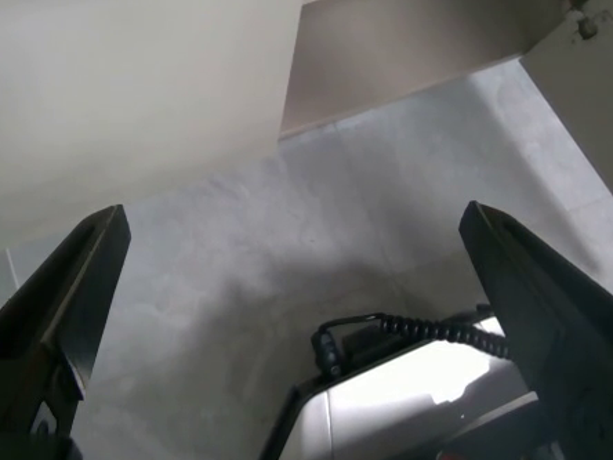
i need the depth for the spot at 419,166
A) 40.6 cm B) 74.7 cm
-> B) 74.7 cm
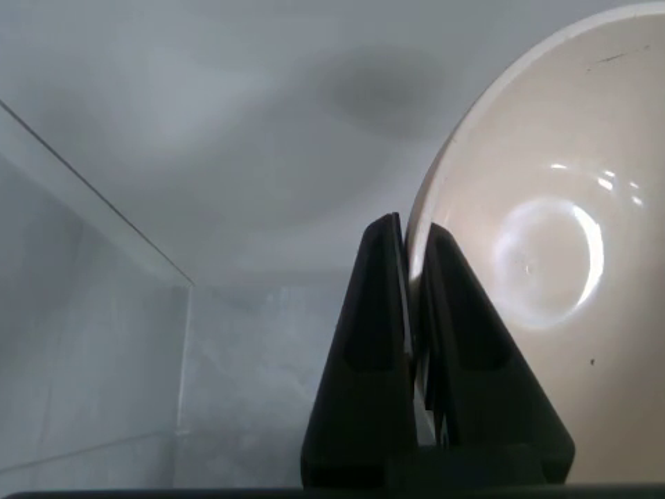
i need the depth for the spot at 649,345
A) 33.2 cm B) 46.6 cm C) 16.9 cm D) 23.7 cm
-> C) 16.9 cm
